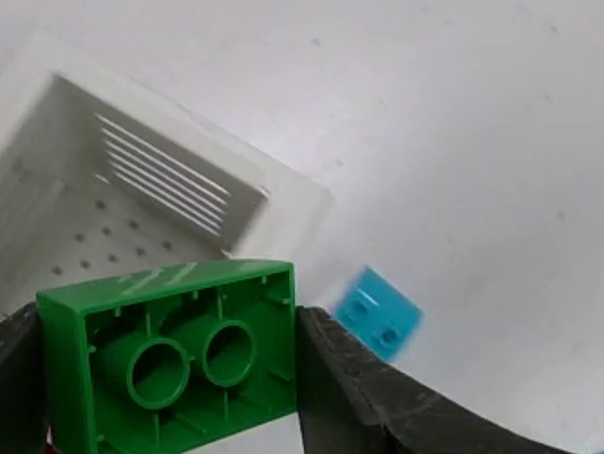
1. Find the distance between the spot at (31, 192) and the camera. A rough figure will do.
240 mm
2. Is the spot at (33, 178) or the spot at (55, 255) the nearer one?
The spot at (33, 178)
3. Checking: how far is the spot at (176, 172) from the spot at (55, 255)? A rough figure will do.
98 mm
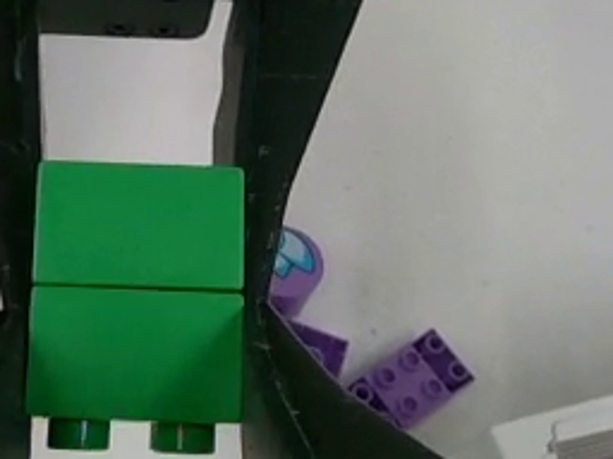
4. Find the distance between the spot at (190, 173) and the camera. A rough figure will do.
145 mm
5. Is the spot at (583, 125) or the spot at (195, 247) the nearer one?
The spot at (195, 247)
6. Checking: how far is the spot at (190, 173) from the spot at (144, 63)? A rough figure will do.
400 mm
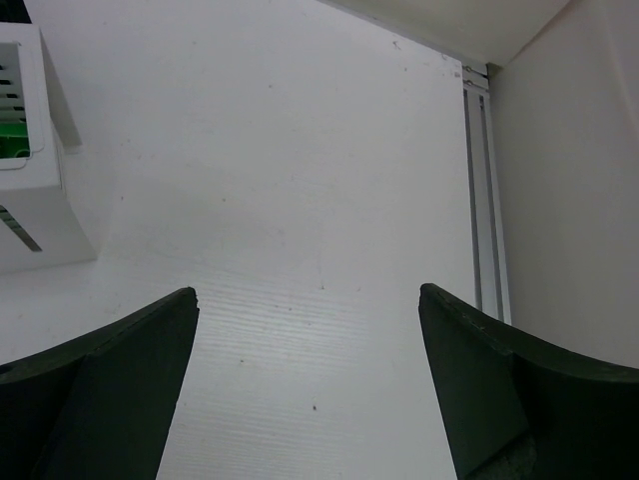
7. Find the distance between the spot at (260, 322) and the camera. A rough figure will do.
343 mm
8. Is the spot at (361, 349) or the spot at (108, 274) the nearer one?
The spot at (108, 274)
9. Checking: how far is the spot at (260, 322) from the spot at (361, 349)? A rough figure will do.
98 mm
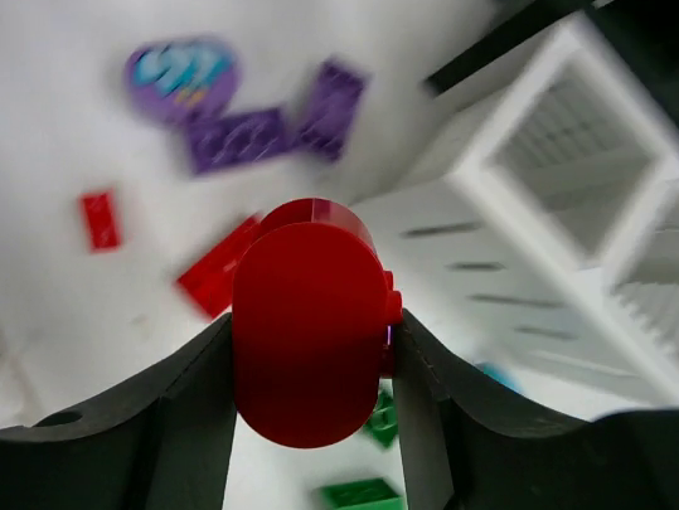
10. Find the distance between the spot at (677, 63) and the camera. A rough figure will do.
269 mm
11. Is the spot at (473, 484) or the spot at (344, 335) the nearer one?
The spot at (473, 484)
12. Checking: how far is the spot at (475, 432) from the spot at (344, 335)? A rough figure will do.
66 mm
